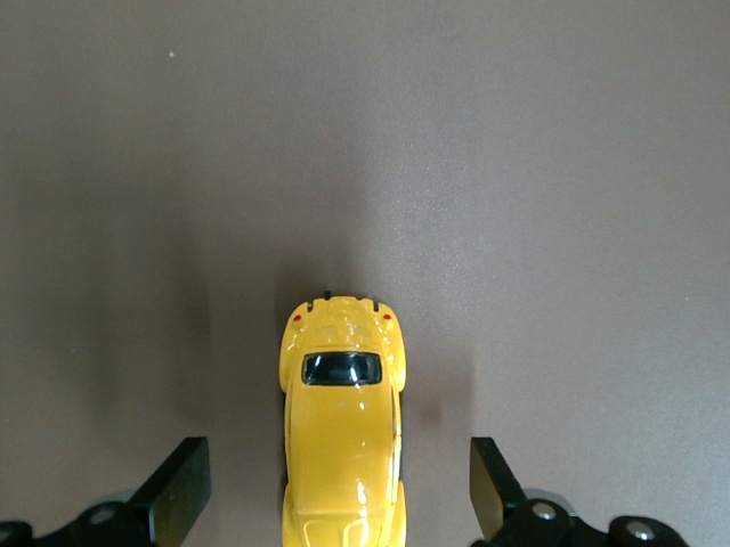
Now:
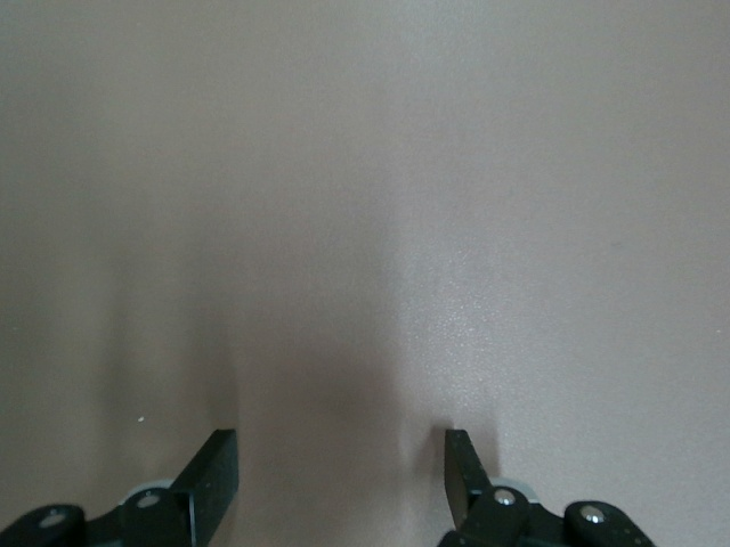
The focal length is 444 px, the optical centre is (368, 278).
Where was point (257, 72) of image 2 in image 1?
out of view
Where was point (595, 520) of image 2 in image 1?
on the gripper
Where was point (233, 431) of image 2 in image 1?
on the gripper
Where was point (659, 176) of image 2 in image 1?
out of view
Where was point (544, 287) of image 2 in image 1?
out of view
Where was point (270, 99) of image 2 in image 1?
out of view
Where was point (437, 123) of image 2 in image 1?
out of view
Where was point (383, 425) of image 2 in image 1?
[402, 64]
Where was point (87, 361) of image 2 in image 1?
out of view
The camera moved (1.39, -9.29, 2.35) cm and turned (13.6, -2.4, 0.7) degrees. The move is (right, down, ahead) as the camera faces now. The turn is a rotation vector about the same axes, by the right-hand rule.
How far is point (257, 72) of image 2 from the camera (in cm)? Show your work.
In image 1: out of view, so can't triangulate
Depth ~ 17.5 cm
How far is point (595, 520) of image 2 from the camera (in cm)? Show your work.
In image 1: it moves with the camera, so can't triangulate
Depth ~ 9.7 cm
